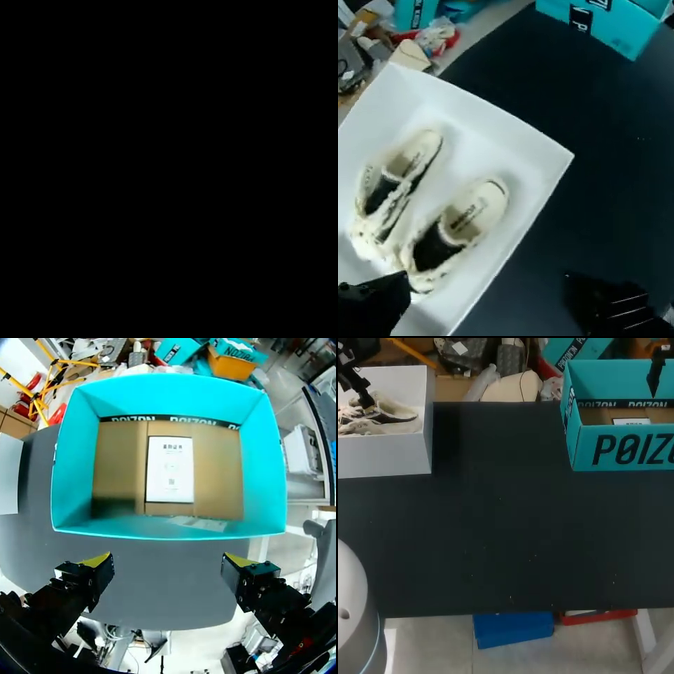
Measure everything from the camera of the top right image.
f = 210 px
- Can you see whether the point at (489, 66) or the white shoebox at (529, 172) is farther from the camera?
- The point at (489, 66) is deeper.
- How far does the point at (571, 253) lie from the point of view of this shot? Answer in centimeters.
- 31.9 centimeters from the camera.
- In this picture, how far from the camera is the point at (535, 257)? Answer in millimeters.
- 320 millimeters from the camera.
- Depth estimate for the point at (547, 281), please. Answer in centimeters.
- 30.9 centimeters, roughly.
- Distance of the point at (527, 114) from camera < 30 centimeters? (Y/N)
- N
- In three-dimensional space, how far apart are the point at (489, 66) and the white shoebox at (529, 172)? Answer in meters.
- Estimated: 0.242 meters.
